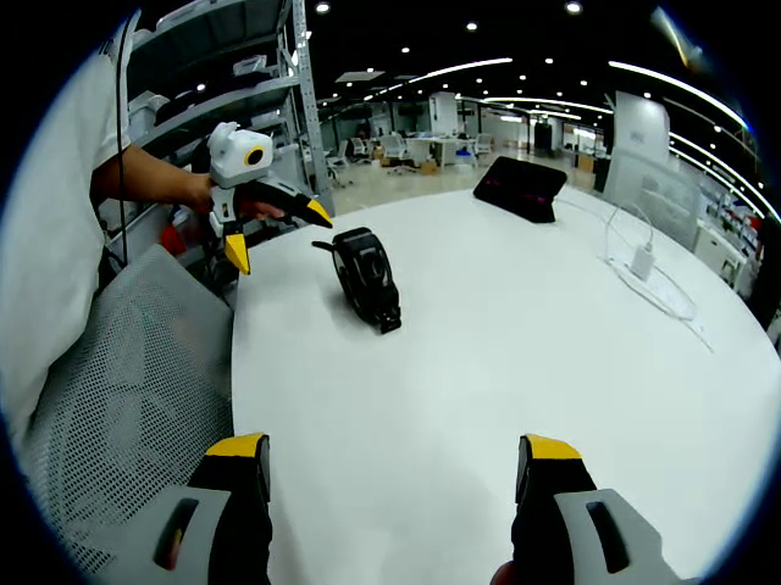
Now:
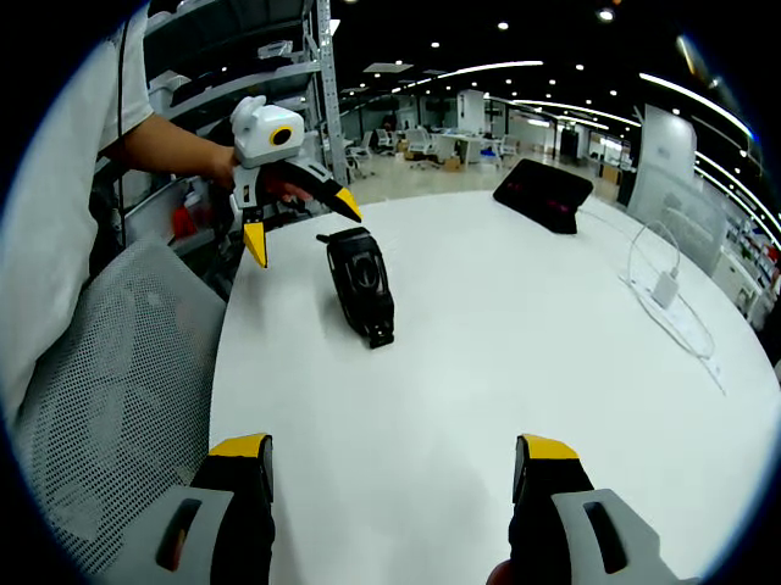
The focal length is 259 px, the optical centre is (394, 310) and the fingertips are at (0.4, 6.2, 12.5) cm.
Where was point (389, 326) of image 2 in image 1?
[396, 313]
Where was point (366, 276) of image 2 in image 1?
[374, 267]
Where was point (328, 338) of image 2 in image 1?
[340, 328]
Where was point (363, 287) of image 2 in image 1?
[371, 277]
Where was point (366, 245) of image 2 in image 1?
[370, 242]
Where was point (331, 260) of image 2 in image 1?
[338, 257]
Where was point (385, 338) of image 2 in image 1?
[394, 322]
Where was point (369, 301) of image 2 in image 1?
[376, 291]
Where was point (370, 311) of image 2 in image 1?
[378, 300]
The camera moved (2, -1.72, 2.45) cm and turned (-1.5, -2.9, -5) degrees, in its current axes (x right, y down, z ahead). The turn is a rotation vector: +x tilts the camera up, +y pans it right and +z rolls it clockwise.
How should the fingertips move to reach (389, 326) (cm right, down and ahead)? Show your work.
Same point in image 1: (396, 313)
Lens distortion: small
Corrected for the turn = (396, 313) rotated by (1.5, 2.9, 5) degrees = (409, 307)
Disparity in x = 409 − 389 = 20 px
Pixels from centre = 409 − 394 = 15 px
Depth = (focal length × move right − pixels from centre × move ahead) / disparity = (259 × 2 − 15 × 2.45) / 20 = (518 − 36.75) / 20 = 481.25 / 20 = 24.1 cm
Right of the camera = (x − centre x) × depth / focal length = (389 − 394) × 24.1 / 259 = -0.5 cm
Down from the camera = (y − centre y) × depth / focal length = (326 − 310) × 24.1 / 259 = 1.5 cm
From the fingertips = (right, down, depth) − fingertips = (-0.5, 1.5, 24.1) − (0.4, 6.2, 12.5) = (-0.9, -4.7, 11.6) cm
Between the fingers? no
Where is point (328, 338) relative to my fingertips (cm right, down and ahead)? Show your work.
Same point in image 1: (340, 328)
Lens distortion: small
Corrected for the turn = (340, 328) rotated by (1.5, 2.9, 5) degrees = (353, 317)
Disparity in x = 353 − 328 = 25 px
Pixels from centre = 353 − 394 = -41 px
Depth = (focal length × move right − pixels from centre × move ahead) / disparity = (259 × 2 − (-41) × 2.45) / 25 = (518 − (-100.45)) / 25 = 618.45 / 25 = 24.7 cm
Right of the camera ≈ -6.4 cm
Down from the camera ≈ 2.8 cm
From the fingertips = (right, down, depth) − fingertips = (-6.4, 2.8, 24.7) − (0.4, 6.2, 12.5) = (-6.8, -3.4, 12.2) cm
Between the fingers? no
